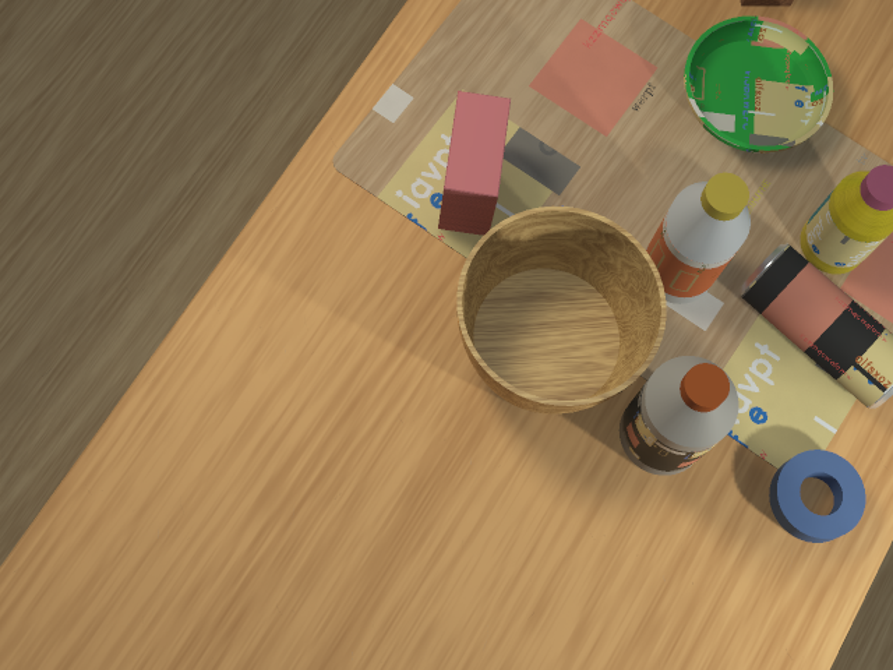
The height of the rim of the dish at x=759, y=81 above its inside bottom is 0.7 in.
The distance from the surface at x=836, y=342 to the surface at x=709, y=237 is 5.4 in.
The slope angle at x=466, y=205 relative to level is 90 deg.
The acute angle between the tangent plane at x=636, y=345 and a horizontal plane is 78 deg.
